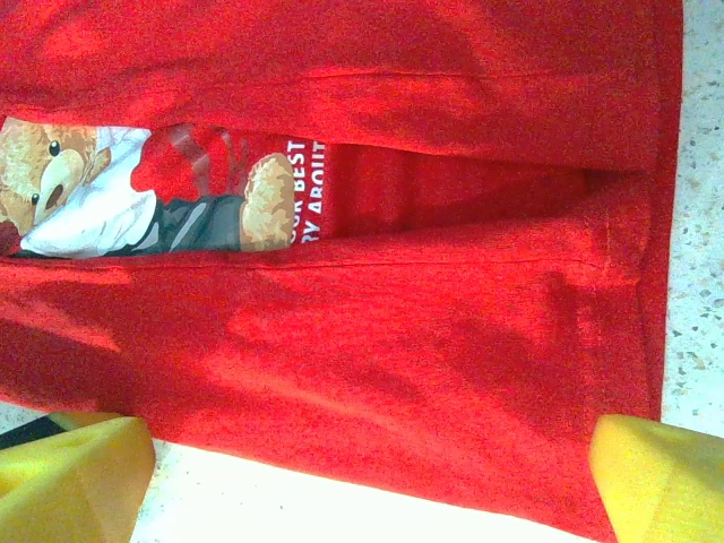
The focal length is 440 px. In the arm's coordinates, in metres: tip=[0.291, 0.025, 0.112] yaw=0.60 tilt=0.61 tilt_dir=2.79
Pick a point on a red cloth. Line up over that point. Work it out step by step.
Red cloth: pixel (438, 355)
Going straight down, the gripper lands at: (453, 367)
Offset right in the picture ≈ -0.007 m
Offset up in the picture ≈ 0.005 m
Picture right, in the arm's axes = (cos(yaw), sin(yaw)) = (cos(0.60), sin(0.60)) = (0.825, 0.565)
Picture up, in the arm's axes = (-sin(yaw), cos(yaw)) = (-0.565, 0.825)
Move = offset right × picture right + offset up × picture up = -0.007 × (0.825, 0.565) + 0.005 × (-0.565, 0.825) = (-0.009, 0.000) m
Target = tip + move = (0.291, 0.025) + (-0.009, 0.000) = (0.282, 0.025) m
Length of the move = √((-0.009)² + 0.000²) = 0.009 m
Lined up before moving (within 0.02 m)? 0.009 < 0.02, so yes
